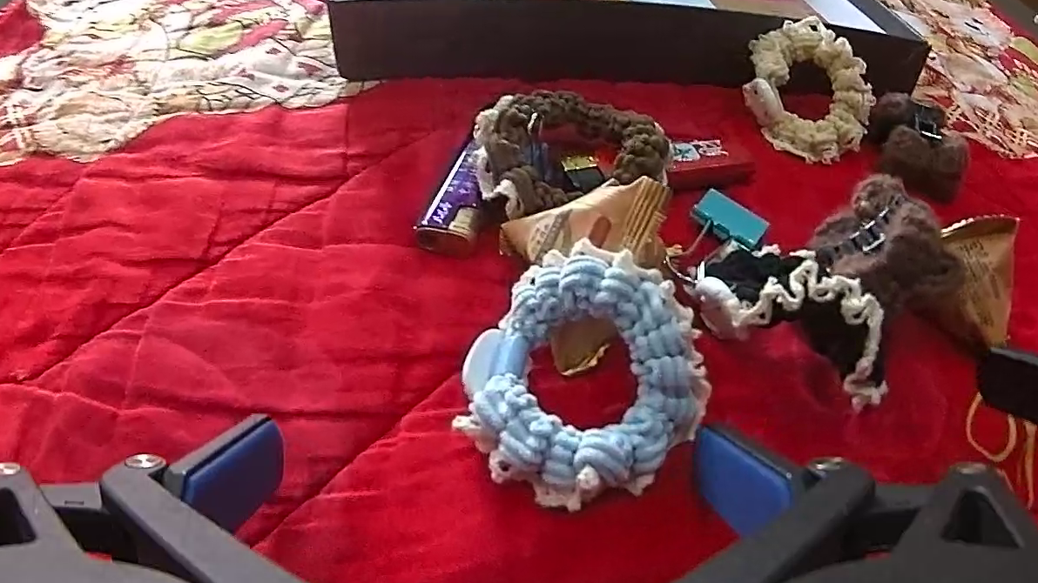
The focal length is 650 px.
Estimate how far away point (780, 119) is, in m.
0.273
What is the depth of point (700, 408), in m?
0.161
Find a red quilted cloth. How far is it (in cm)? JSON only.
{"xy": [57, 316], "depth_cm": 18.8}
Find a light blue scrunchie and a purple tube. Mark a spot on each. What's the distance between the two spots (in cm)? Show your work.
Light blue scrunchie: at (527, 442), depth ≈ 14.9 cm
Purple tube: at (449, 226), depth ≈ 21.4 cm
Offset in the image plane ≈ 5.9 cm
Depth offset = 21.4 − 14.9 = 6.5 cm
Total distance = √(offset in the image plane² + depth offset²) = √(5.9² + 6.5²) = 8.8 cm
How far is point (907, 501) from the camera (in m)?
0.080
